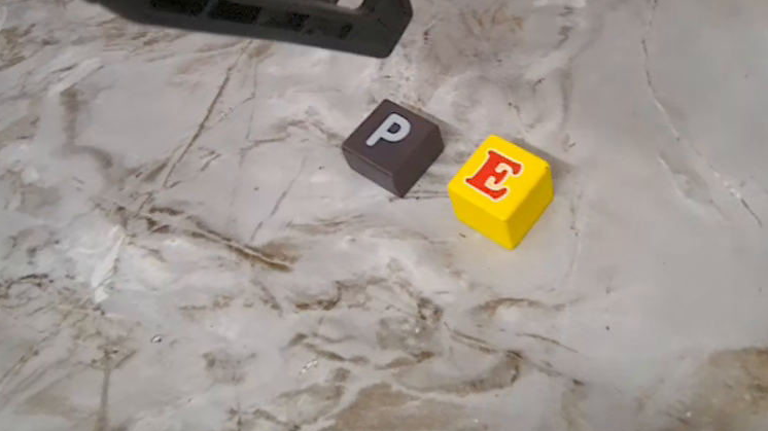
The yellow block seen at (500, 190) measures 3.3 centimetres across.
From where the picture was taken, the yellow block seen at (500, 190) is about 25.2 centimetres away.
